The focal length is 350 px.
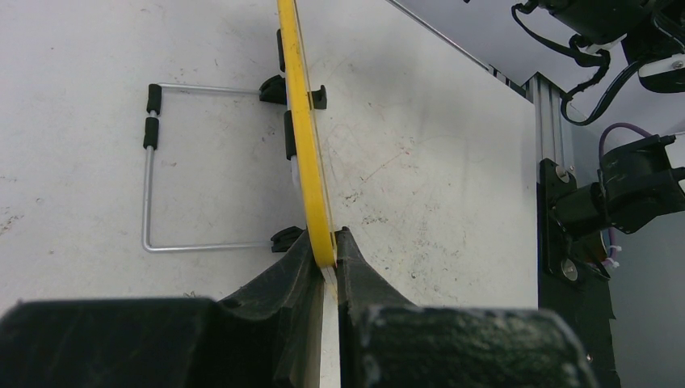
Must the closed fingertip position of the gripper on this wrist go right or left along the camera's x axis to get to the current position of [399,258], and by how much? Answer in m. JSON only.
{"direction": "right", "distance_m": 0.065}

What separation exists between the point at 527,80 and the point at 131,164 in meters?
0.674

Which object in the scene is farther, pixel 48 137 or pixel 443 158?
pixel 443 158

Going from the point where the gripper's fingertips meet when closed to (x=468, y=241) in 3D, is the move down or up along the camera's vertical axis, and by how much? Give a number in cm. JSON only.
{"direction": "down", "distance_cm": 3.3}

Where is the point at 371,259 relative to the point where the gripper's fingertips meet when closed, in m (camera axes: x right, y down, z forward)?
(0.035, 0.043, 0.191)

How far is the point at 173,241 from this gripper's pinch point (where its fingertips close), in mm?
174

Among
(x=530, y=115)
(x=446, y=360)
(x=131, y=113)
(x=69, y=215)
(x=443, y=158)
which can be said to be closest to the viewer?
(x=446, y=360)

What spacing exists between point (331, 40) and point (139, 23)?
21.5cm

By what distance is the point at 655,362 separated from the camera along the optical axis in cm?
46.2

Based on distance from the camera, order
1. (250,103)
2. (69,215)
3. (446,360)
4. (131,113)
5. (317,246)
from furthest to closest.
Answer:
(250,103)
(131,113)
(69,215)
(317,246)
(446,360)

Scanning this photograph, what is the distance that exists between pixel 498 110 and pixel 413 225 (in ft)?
0.954

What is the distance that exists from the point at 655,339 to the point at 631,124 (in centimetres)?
40.2

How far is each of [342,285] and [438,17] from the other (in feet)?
2.090

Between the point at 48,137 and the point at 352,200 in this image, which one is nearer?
the point at 48,137

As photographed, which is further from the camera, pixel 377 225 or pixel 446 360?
pixel 377 225

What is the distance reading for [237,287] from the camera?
278 mm

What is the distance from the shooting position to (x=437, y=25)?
61.6cm

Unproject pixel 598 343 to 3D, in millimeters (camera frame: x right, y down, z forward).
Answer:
(320, 180, 428)

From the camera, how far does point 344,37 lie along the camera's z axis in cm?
45.6

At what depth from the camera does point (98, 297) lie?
236 millimetres

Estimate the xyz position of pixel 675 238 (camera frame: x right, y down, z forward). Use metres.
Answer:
(0.608, 0.073, 0.627)

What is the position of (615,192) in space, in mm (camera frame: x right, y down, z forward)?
(314, -6, 394)

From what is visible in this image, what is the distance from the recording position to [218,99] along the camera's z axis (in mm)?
338

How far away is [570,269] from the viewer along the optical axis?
460mm

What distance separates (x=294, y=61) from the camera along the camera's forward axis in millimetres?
112

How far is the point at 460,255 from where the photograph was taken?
0.394 metres

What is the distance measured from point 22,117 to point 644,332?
736 millimetres
